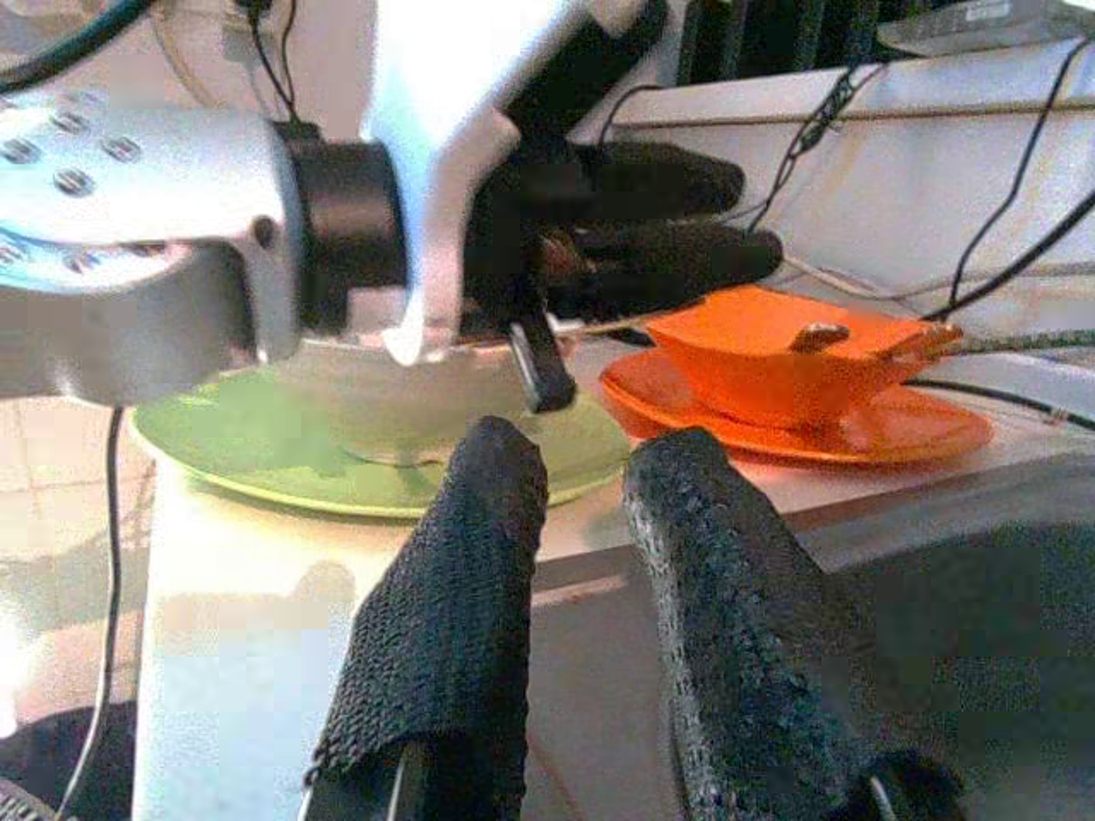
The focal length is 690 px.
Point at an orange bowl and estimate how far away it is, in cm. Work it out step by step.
Location: (728, 375)
Opposite edges: (649, 333), (894, 384)
Size in the image = √((894 − 649)² + (384 − 333)²) = 250 px
Physical size ≈ 13.3 cm
Depth = focal length × physical size / size in the image = 690 × 13.3 / 250 = 36.7 cm
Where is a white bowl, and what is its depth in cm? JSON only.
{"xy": [394, 414], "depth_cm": 28.4}
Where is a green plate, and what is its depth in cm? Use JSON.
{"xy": [233, 431], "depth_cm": 34.2}
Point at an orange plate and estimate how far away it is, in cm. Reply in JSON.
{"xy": [907, 426], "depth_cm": 38.9}
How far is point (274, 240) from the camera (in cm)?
14.4
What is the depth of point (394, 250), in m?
0.155
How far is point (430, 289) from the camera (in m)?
0.152
